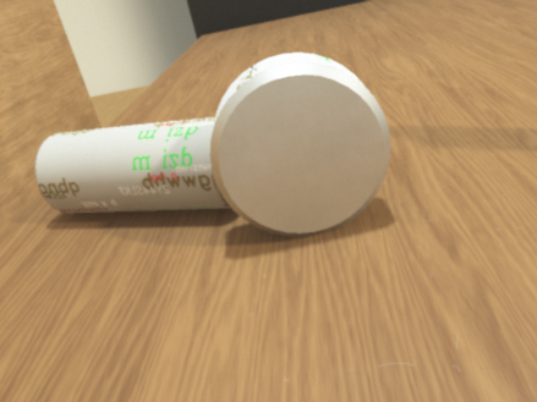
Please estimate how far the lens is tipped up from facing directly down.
approximately 67°
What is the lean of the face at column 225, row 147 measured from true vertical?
approximately 1°
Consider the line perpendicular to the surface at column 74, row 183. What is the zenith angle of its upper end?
approximately 84°
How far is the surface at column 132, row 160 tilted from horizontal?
approximately 58°
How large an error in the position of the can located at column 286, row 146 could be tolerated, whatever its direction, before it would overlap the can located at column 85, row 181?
approximately 0.007 m
